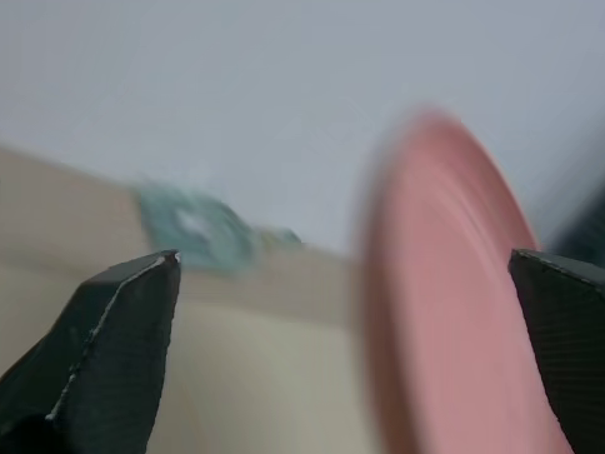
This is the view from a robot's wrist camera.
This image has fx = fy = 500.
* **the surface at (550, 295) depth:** 8.6cm.
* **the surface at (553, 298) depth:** 8.6cm.
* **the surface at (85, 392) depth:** 6.2cm.
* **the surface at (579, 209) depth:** 94.4cm.
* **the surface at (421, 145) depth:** 21.6cm.
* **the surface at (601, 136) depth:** 90.1cm.
